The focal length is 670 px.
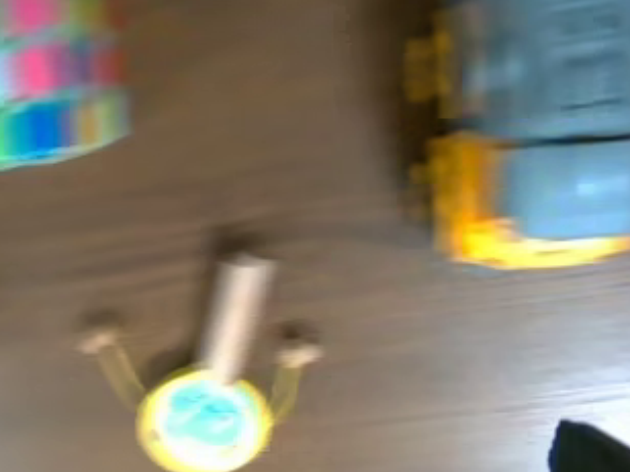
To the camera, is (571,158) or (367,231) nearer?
(571,158)

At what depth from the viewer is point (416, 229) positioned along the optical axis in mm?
268

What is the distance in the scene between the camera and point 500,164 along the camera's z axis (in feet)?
0.664

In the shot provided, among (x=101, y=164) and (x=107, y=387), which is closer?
(x=101, y=164)

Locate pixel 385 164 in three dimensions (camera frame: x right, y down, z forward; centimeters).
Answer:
(2.6, -2.7, 26.2)

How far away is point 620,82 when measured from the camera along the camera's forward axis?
0.611 feet

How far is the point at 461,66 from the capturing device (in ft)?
0.718

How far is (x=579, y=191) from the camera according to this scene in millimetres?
195

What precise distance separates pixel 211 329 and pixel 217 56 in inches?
4.26

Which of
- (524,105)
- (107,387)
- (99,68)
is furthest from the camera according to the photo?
(107,387)

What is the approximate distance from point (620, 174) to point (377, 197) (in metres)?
0.091

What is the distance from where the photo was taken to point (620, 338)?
0.281m

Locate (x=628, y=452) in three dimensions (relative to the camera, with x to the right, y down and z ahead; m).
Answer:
(0.036, 0.026, 0.086)

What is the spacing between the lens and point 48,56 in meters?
0.192

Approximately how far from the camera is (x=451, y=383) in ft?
0.933

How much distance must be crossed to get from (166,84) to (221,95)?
2.2 cm

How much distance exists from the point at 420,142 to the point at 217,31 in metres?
0.087

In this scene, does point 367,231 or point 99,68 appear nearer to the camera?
point 99,68

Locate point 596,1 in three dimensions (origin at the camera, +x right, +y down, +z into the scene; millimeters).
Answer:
(70, -60, 182)

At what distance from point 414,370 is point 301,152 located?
0.330 ft

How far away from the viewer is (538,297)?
276mm

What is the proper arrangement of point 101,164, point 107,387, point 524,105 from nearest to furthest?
point 524,105
point 101,164
point 107,387
